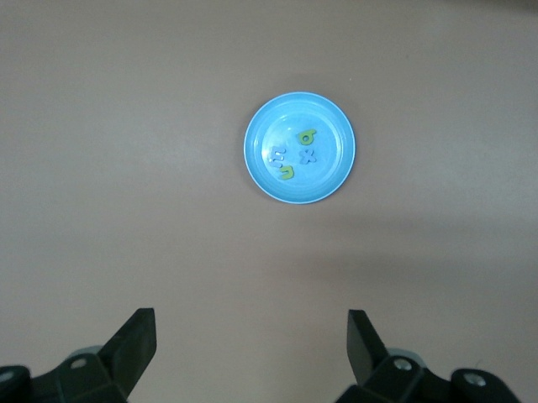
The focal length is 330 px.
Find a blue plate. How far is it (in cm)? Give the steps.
Pixel: (299, 138)
Edges: (244, 148), (355, 148)
Apparent size = 355 - 244 = 111 px
True size ≈ 20.0 cm
Depth = focal length · true size / apparent size = 330 · 20.0 / 111 = 59.5 cm
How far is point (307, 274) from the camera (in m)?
0.626
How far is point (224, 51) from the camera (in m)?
0.599
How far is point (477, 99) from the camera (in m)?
0.592
